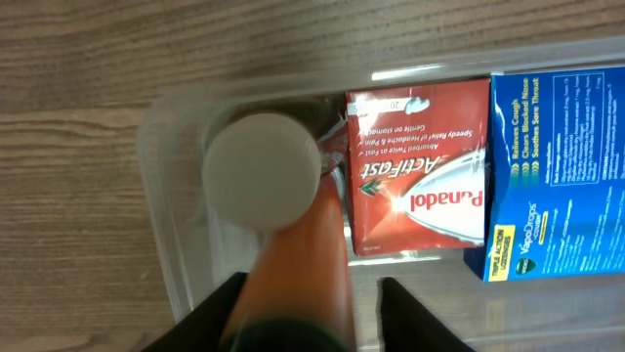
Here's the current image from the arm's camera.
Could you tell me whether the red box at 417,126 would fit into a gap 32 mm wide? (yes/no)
no

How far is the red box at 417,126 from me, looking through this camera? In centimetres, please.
15.5 cm

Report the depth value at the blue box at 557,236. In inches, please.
6.6 in

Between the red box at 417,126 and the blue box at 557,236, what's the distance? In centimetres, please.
9.7 cm

